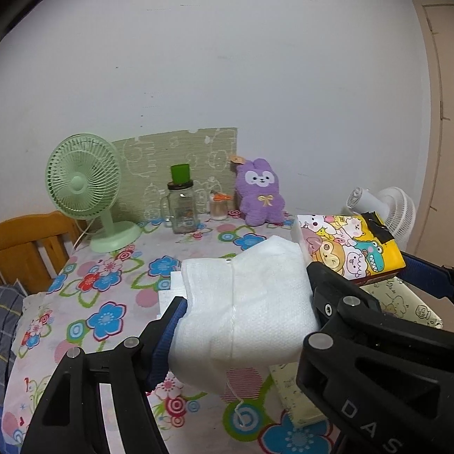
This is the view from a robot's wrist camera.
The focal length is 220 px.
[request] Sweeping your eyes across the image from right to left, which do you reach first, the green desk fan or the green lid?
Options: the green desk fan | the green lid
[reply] the green lid
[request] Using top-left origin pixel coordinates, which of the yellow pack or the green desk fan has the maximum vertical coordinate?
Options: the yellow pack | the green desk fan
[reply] the yellow pack
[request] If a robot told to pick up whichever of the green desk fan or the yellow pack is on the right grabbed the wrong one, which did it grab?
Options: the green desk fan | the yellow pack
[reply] the green desk fan
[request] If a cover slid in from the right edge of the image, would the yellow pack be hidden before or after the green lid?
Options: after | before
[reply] before
